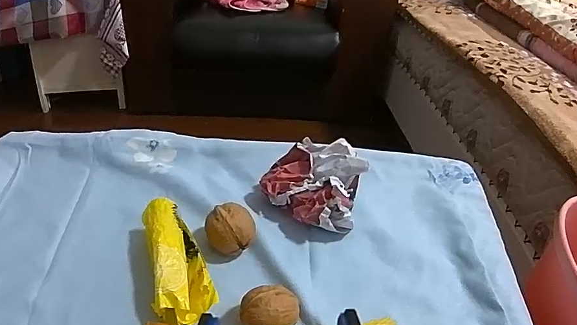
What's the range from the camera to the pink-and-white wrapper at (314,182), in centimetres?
approximately 31.8 cm
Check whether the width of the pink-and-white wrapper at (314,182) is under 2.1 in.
no
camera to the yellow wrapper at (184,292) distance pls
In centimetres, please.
approximately 23.9 cm
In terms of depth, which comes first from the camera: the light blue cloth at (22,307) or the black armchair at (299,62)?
the light blue cloth
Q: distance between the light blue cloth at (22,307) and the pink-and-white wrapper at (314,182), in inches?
approximately 9.6 in
